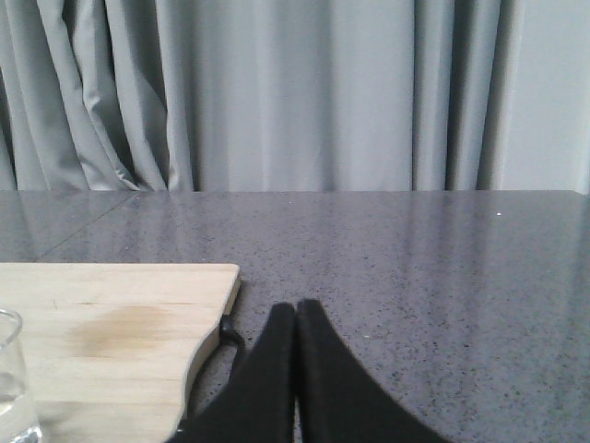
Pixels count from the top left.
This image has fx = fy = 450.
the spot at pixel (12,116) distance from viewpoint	691mm
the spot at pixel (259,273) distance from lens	420mm
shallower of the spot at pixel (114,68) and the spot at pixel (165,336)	the spot at pixel (165,336)
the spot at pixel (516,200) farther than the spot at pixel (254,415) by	572mm
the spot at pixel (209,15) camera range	666mm
